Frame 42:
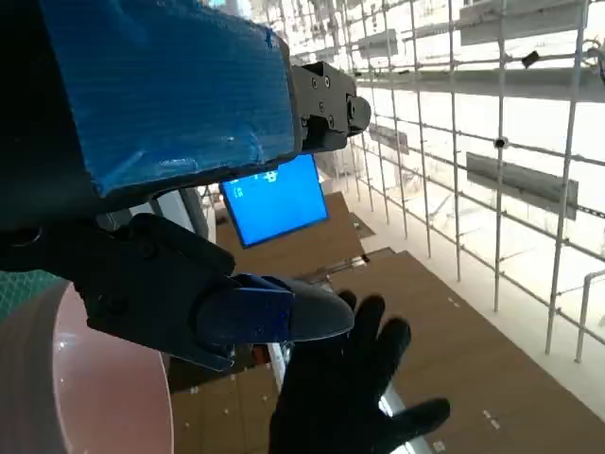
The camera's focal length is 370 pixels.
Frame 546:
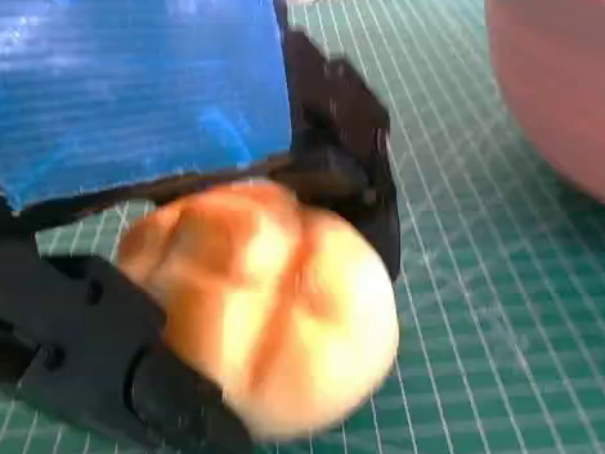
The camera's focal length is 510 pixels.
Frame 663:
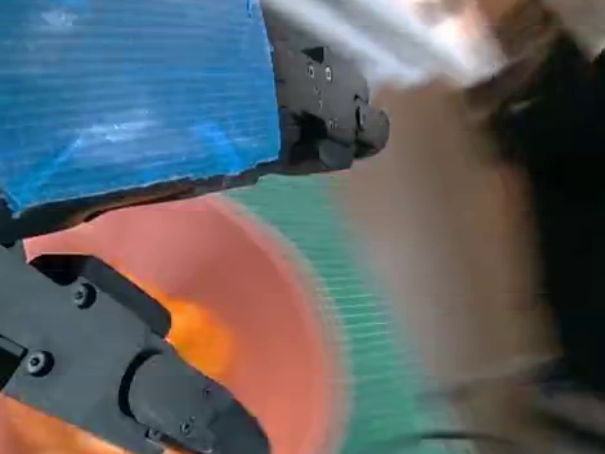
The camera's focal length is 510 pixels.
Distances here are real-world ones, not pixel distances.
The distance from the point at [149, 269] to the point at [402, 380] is 0.9 feet.
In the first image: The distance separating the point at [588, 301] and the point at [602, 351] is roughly 1.2 feet.
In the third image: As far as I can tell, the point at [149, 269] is 1.1 feet from the camera.
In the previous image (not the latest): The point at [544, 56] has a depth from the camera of 0.5 feet.
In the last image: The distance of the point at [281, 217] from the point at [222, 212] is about 0.6 feet.
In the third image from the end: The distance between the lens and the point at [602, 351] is 8.7 feet.
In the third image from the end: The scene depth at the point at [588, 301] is 9.0 feet.
